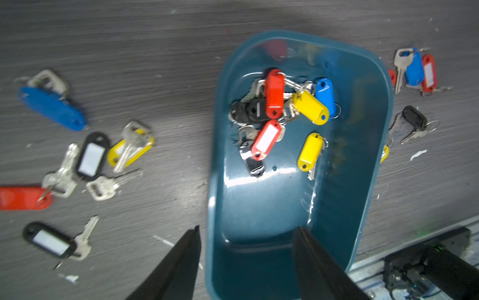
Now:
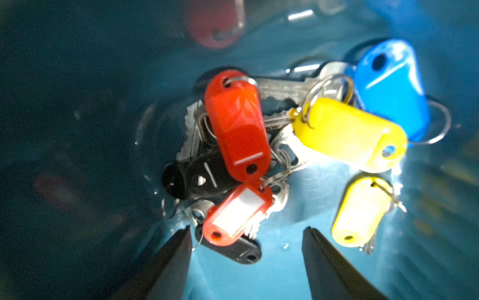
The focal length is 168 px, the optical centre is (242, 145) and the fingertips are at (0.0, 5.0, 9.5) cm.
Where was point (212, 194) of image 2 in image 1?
[255, 122]
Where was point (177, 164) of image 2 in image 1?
[240, 102]
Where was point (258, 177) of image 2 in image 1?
[276, 118]
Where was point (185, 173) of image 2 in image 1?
[245, 106]
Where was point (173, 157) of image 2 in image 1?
[239, 99]
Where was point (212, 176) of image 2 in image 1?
[259, 110]
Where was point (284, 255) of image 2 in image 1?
[274, 173]
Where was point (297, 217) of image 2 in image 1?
[283, 150]
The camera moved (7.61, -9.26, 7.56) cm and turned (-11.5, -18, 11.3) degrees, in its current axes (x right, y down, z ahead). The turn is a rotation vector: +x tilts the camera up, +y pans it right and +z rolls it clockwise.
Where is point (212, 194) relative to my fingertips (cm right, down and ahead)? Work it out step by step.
In image 1: (255, 122)
Lens distortion: small
Corrected for the turn = (255, 122) rotated by (11.5, 18, -11.3) degrees = (304, 75)
Shift in y = 75 - 194 = -119 px
Pixels from centre = 75 - 145 = -70 px
Depth = (focal length · move down - pixels from centre · move ahead) / shift = (168 · (-9.26) - (-70) · 7.56) / (-119) = (-1555.68 - (-529.2)) / (-119) = -1026.48 / (-119) = 8.6 cm
Right of the camera = (x - centre x) · depth / focal length = (212 - 242) · 8.6 / 168 = -1.5 cm
Down from the camera = (y - centre y) · depth / focal length = (194 - 145) · 8.6 / 168 = 2.5 cm
Offset = (right, down, depth) - fingertips = (-1.5, 2.5, 8.6) - (0.0, 5.0, 9.5) = (-1.5, -2.5, -0.9) cm
Would closing now pinch that exact spot? no
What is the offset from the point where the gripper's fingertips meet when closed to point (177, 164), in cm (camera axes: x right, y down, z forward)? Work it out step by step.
In image 1: (240, 102)
Lens distortion: small
Corrected for the turn = (240, 102) rotated by (11.5, 18, -11.3) degrees = (283, 57)
Shift in y = 57 - 164 = -107 px
Pixels from centre = 57 - 145 = -88 px
Depth = (focal length · move down - pixels from centre · move ahead) / shift = (168 · (-9.26) - (-88) · 7.56) / (-107) = (-1555.68 - (-665.28)) / (-107) = -890.4 / (-107) = 8.3 cm
Right of the camera = (x - centre x) · depth / focal length = (177 - 242) · 8.3 / 168 = -3.2 cm
Down from the camera = (y - centre y) · depth / focal length = (164 - 145) · 8.3 / 168 = 0.9 cm
Offset = (right, down, depth) - fingertips = (-3.2, 0.9, 8.3) - (0.0, 5.0, 9.5) = (-3.2, -4.1, -1.2) cm
Would closing now pinch that exact spot? no
